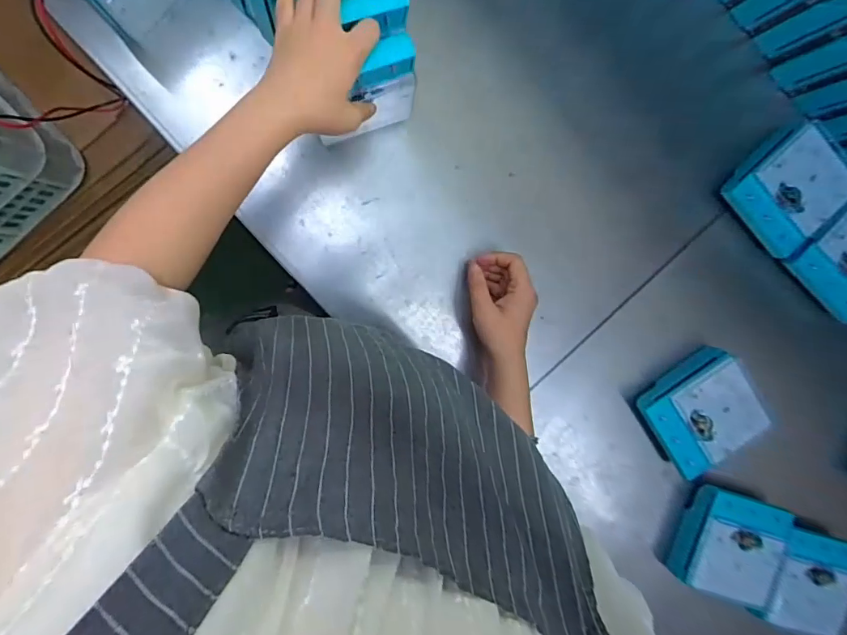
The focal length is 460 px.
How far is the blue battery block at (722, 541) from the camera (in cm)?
51.8
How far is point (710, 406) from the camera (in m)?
0.49
